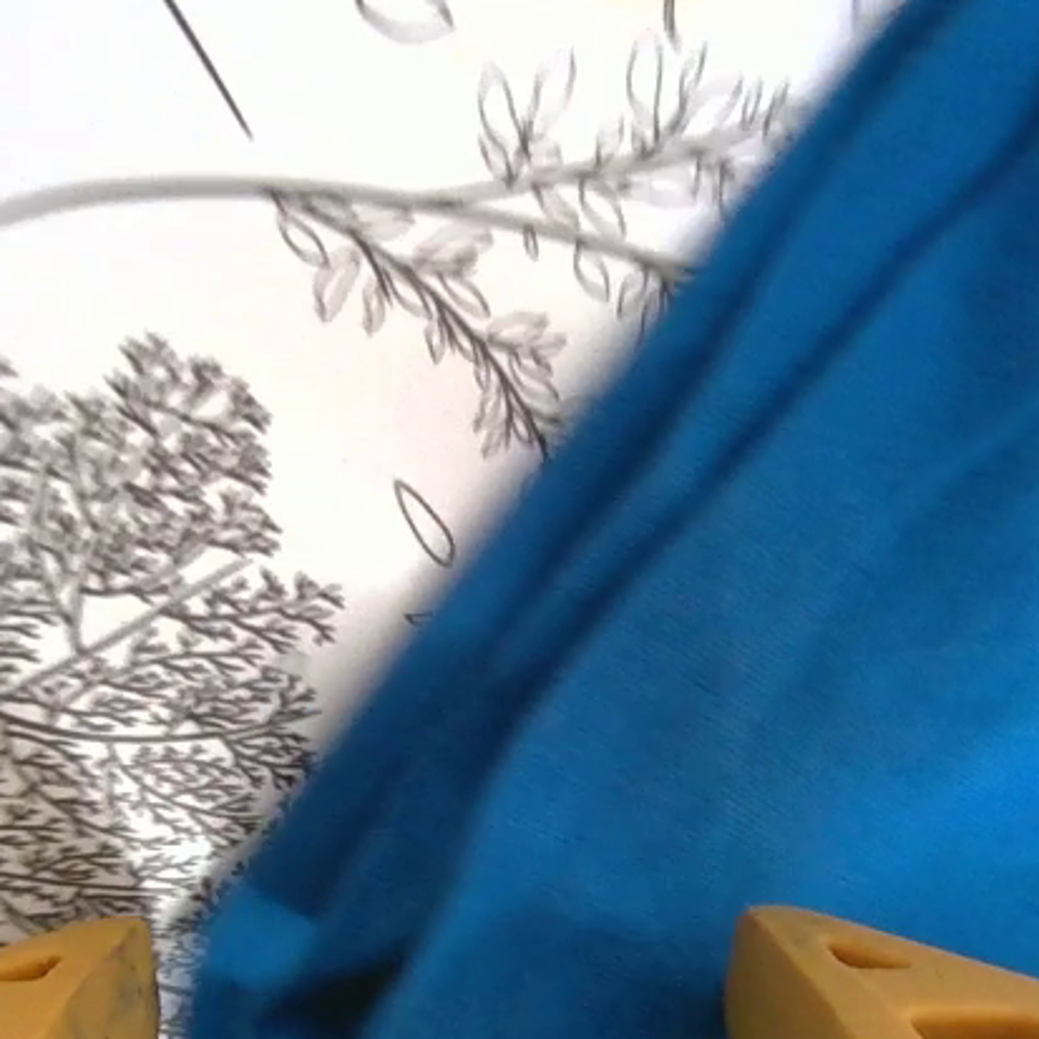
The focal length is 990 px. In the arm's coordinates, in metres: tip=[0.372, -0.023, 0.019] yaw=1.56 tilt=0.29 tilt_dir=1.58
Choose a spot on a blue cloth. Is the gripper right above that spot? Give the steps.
Blue cloth: at (854, 625)
Spot straight below the gripper: (435, 947)
Error right in the picture ≈ 0.043 m
Error up in the picture ≈ 0.027 m
Picture right, in the arm's axes = (cos(yaw), sin(yaw)) = (cos(1.56), sin(1.56)) = (0.011, 1.000)
Picture up, in the arm's axes = (-sin(yaw), cos(yaw)) = (-1.000, 0.011)
Move = error right × picture right + error up × picture up = 0.043 × (0.011, 1.000) + 0.027 × (-1.000, 0.011) = (-0.027, 0.043) m
Goal = tip + move = (0.372, -0.023) + (-0.027, 0.043) = (0.345, 0.020) m
Length of the move = √((-0.027)² + 0.043²) = 0.051 m
Lined up (within 0.02 m)? 0.051 ≥ 0.02, so no
